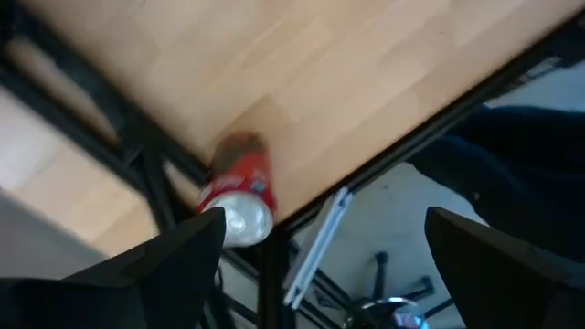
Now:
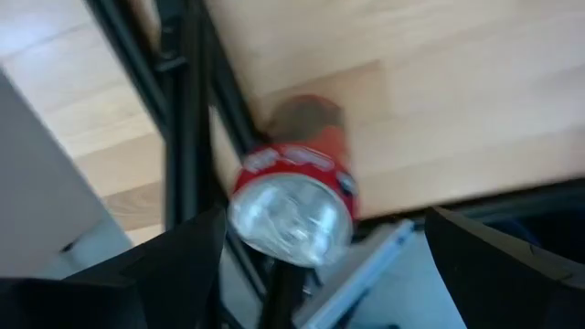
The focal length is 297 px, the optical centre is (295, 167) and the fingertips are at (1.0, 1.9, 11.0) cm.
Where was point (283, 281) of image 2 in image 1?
[267, 260]
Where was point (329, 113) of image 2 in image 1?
[245, 144]
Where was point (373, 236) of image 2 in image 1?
[323, 208]
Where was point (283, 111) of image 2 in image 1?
[218, 151]
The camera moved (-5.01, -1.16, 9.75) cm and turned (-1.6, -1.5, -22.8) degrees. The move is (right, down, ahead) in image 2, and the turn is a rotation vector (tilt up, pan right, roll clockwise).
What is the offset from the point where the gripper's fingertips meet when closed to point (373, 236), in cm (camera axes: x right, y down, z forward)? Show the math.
In image 1: (323, 208)
Lens distortion: small
Without the rotation = (323, 208) rotated by (1.6, 1.5, 22.8) degrees = (314, 209)
Disparity in x = 314 - 373 = -59 px
Pixels from centre = 314 - 295 = 19 px
Depth = (focal length * move right - pixels from centre * move ahead) / disparity = (297 * (-5.01) - 19 * 9.75) / (-59) = (-1487.97 - 185.25) / (-59) = -1673.22 / (-59) = 28.4 cm
Right of the camera = (x - centre x) * depth / focal length = (373 - 295) * 28.4 / 297 = 7.5 cm
Down from the camera = (y - centre y) * depth / focal length = (236 - 167) * 28.4 / 297 = 6.6 cm
Offset = (right, down, depth) - fingertips = (7.5, 6.6, 28.4) - (1.0, 1.9, 11.0) = (6.5, 4.7, 17.4) cm
Between the fingers? no
